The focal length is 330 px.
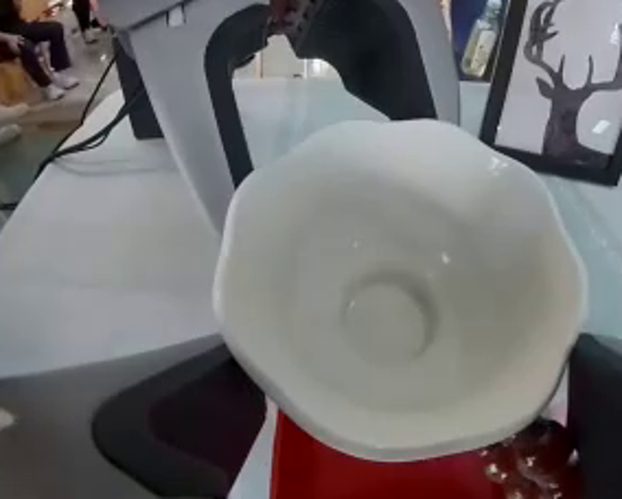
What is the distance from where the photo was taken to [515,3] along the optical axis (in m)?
0.18

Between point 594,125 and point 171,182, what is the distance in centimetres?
37.9

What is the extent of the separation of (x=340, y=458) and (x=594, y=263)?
21.4 centimetres

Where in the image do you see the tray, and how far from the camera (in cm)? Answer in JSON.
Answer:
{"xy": [349, 480], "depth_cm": 14.6}

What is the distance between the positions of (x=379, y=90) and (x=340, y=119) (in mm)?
191

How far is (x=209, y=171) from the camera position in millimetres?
105

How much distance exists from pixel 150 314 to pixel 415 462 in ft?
0.55

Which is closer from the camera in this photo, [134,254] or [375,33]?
[375,33]

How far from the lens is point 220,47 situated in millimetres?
100

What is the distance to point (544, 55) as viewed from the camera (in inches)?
7.74

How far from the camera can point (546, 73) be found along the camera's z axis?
0.20m

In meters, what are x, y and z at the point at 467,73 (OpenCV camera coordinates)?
(0.471, -0.553, 0.857)

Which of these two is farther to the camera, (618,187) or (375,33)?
(618,187)

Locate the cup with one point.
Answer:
[393,309]

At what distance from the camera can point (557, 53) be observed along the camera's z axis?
19.0cm

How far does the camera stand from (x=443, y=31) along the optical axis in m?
0.11

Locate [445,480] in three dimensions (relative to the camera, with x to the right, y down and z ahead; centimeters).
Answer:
(5.3, 11.1, 13.6)

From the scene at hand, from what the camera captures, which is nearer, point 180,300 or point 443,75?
point 443,75

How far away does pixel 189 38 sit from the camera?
0.10 metres
